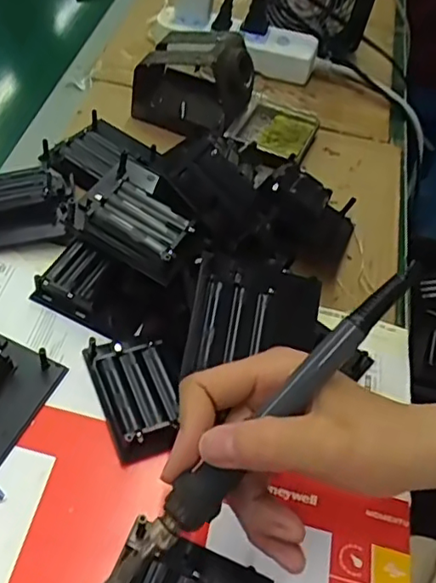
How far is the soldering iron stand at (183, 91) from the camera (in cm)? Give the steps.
Edges: (132, 84), (253, 84)
Actual span ~ 10.7 cm
Span in pixels = 253 - 132 = 121 px
Focal length ~ 590 px
Depth = focal length * actual span / span in pixels = 590 * 10.7 / 121 = 52.2 cm
